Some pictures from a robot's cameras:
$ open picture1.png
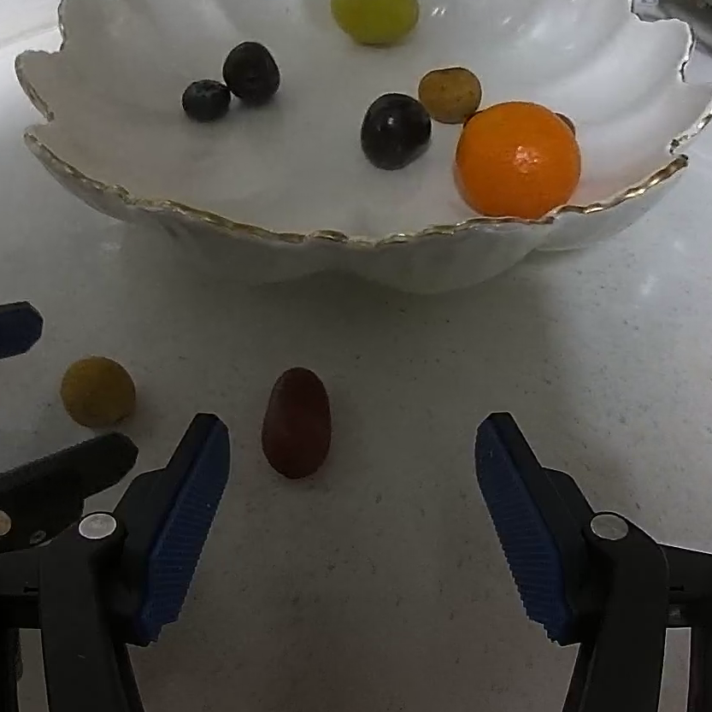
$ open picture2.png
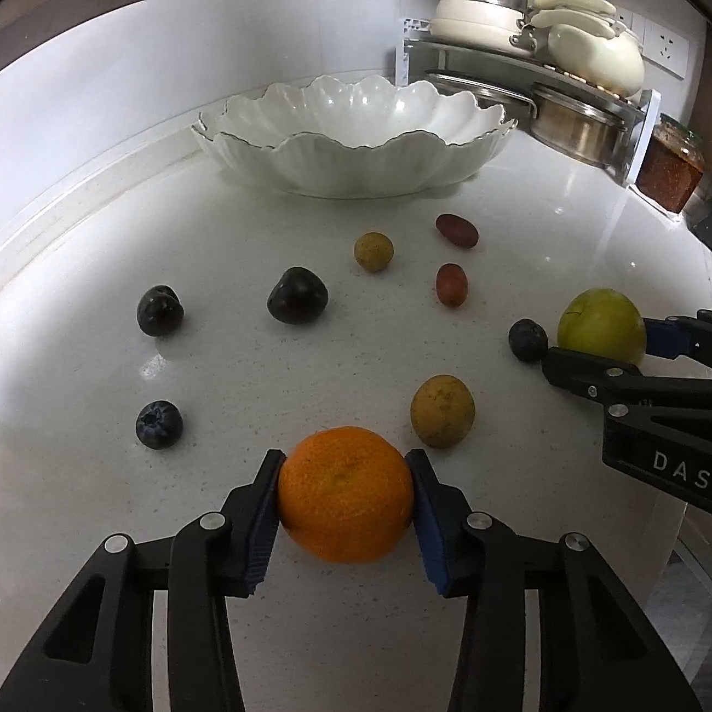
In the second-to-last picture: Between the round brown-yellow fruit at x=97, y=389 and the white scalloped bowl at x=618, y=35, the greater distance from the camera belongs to the white scalloped bowl.
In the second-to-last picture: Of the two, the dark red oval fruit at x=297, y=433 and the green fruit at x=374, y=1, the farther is the green fruit.
